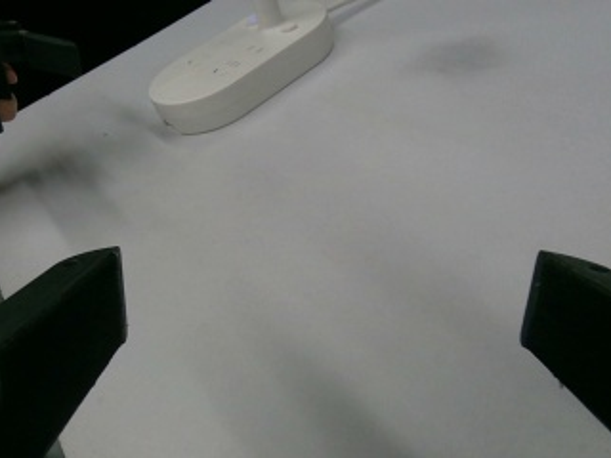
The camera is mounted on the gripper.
Input: Depth-wise, which is further back, the spot at 539,224 or the spot at 403,405?
Output: The spot at 539,224.
Input: Depth-wise, which is further back, the spot at 455,41 or the spot at 153,256?
Output: The spot at 455,41.
Input: Depth-wise, which is further back, the spot at 361,235 or the spot at 20,252?
Output: The spot at 20,252.
Input: Distance from the spot at 153,256 to the spot at 539,224? Round it.
Output: Approx. 21 cm.
Input: Depth of the spot at 249,115 from the viewer? Round it.
Output: Approx. 34 cm.
Input: Next, the distance between the spot at 249,115 and the spot at 403,405. Round it.
Output: Approx. 25 cm.
Input: What is the distance between the spot at 20,252 and the spot at 361,235, measured point to point? Round it.
Output: Approx. 25 cm.
